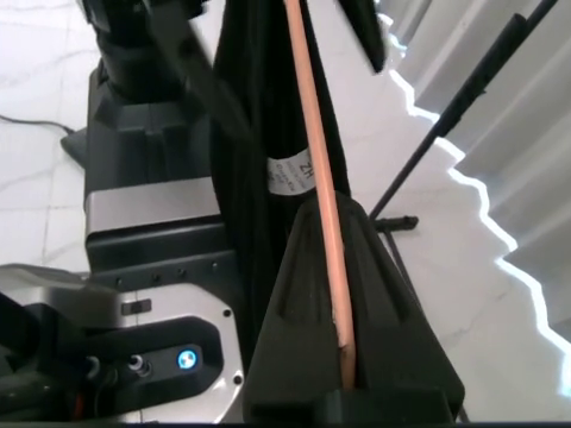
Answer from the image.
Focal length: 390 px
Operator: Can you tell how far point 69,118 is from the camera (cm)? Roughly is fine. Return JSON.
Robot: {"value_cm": 115}
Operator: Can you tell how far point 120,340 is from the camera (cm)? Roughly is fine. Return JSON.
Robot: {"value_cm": 35}
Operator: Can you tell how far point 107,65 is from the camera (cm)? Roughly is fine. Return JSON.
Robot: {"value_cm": 43}
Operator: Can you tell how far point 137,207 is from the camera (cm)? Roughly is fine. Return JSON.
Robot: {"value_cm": 40}
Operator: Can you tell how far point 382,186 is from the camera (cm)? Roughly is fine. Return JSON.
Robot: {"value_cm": 138}
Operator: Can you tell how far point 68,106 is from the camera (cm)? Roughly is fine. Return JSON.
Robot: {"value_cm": 118}
